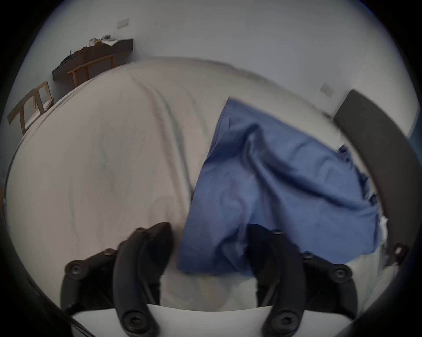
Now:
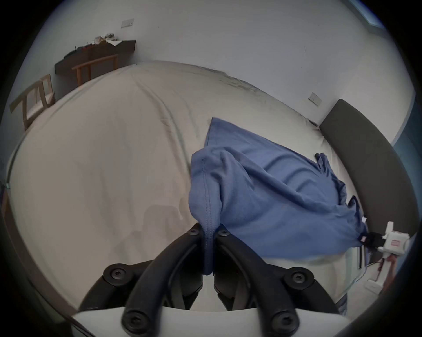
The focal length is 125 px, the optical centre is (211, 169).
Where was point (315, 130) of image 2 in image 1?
[330, 122]
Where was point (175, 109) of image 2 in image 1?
[173, 99]
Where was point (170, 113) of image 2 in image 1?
[166, 104]
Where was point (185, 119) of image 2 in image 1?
[187, 110]
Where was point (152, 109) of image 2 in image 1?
[143, 101]
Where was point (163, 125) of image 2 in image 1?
[155, 119]
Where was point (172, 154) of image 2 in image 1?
[166, 161]
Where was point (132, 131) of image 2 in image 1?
[113, 131]
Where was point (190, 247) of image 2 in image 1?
on the gripper
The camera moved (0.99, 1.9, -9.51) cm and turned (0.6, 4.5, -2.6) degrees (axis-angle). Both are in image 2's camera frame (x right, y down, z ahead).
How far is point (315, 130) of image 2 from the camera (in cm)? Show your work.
Match in image 1: (330, 122)
Lens distortion: too large to triangulate
Depth ≈ 89.0 cm
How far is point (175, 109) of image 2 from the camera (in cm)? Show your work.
Match in image 1: (173, 99)
Lens distortion: too large to triangulate
Depth ≈ 33.7 cm
